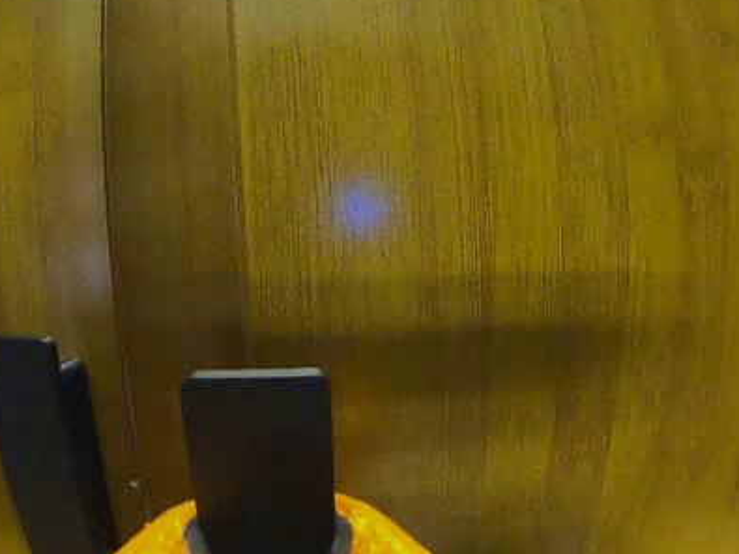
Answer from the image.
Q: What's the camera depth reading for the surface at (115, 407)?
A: 18.3 cm
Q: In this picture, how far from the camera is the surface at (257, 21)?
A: 15.0 cm
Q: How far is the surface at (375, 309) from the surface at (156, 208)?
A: 6.9 cm
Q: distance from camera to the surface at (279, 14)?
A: 15.0 cm
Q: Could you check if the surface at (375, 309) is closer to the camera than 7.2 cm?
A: No
